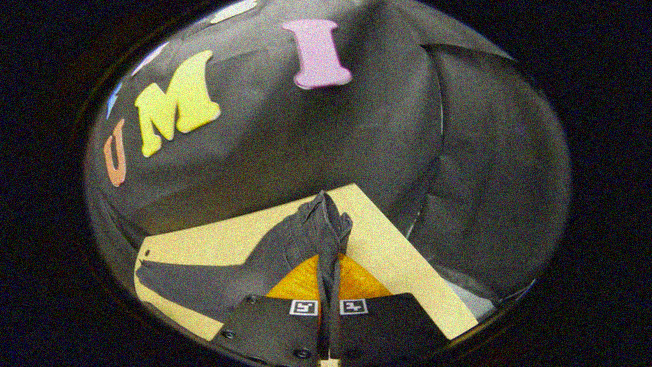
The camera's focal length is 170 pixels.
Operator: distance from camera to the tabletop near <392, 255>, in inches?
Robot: 11.2 inches
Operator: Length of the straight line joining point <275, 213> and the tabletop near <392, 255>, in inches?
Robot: 14.4 inches
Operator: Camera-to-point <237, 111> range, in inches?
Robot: 13.2 inches
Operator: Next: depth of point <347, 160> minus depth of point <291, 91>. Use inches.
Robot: 6.3 inches
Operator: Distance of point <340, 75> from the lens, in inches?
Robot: 13.9 inches
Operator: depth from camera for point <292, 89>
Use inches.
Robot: 13.7 inches
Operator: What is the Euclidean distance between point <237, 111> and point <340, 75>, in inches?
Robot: 11.8 inches
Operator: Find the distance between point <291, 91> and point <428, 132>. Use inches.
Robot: 19.7 inches
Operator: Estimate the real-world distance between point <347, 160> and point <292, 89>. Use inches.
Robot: 11.7 inches
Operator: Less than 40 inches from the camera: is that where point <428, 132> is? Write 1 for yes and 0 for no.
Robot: 1
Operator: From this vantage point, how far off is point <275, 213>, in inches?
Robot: 19.3 inches
